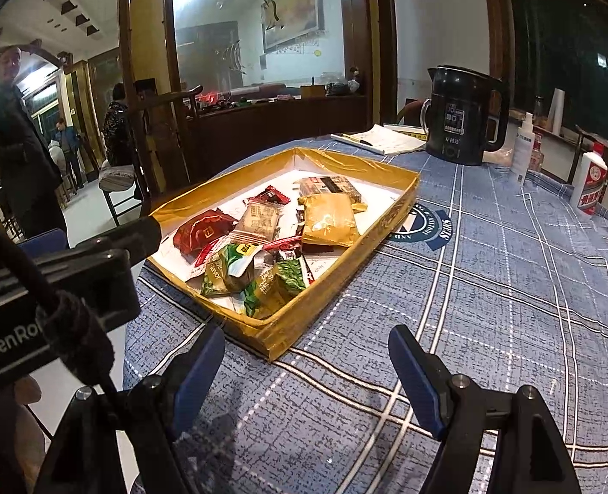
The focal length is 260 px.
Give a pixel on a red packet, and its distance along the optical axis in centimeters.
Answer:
(200, 233), 26.2 centimeters

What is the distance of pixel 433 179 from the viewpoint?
1.392 feet

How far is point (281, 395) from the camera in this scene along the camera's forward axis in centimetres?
14.5

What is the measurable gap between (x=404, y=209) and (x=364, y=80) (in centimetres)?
164.1

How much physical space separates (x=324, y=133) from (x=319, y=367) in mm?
1597

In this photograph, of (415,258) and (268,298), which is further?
(415,258)

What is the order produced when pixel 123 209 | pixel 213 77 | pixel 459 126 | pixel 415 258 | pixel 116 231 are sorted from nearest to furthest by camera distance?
pixel 116 231 < pixel 415 258 < pixel 459 126 < pixel 213 77 < pixel 123 209

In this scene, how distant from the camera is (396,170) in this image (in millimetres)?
350

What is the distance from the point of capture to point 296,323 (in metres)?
0.168

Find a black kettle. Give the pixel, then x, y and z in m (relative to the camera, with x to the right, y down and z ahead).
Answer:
(463, 116), at (0.350, -0.294, 0.452)

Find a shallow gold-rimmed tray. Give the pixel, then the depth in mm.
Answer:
[339, 273], 191 mm

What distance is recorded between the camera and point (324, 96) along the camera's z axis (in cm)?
142.6

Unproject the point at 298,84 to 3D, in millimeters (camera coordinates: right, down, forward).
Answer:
(-40, -1055, 1475)

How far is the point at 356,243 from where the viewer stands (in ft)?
0.664

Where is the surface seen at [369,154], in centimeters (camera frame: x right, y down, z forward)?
(14.1, -20.3, 53.7)

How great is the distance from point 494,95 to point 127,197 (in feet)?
9.663

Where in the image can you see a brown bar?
(328, 186)

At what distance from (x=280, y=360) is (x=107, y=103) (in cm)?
499.7

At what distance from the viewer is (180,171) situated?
1.213 m

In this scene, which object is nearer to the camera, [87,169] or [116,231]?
[116,231]

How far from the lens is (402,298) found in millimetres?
206

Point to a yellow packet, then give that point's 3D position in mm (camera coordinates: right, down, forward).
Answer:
(330, 219), at (26, -26, 253)
